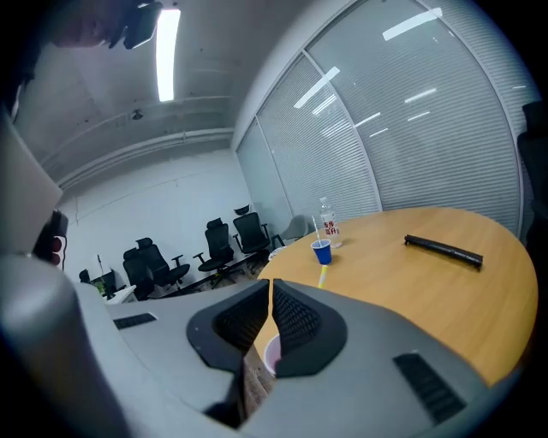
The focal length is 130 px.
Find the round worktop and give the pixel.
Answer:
[411, 282]

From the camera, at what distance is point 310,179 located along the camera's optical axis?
4.360 ft

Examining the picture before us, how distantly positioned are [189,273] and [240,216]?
5.132ft

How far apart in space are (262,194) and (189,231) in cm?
160.2

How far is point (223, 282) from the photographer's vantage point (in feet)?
6.84

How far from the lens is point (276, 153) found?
1624 mm

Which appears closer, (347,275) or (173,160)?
(347,275)

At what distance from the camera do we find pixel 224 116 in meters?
2.44

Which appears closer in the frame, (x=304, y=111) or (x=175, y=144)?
(x=304, y=111)

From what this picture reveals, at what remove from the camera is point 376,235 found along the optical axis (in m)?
0.49

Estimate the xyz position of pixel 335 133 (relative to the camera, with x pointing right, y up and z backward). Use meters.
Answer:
(0.519, 0.703, -0.925)

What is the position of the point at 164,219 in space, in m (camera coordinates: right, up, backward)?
(-2.105, -0.054, -2.060)

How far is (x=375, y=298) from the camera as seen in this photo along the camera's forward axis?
0.716ft

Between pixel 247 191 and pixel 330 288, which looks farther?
pixel 247 191

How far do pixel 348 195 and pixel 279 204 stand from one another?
1091 mm

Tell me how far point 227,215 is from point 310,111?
2.31 meters

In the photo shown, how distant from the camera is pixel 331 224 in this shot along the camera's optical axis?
20.61 inches

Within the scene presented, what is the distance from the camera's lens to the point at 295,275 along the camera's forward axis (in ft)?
1.48
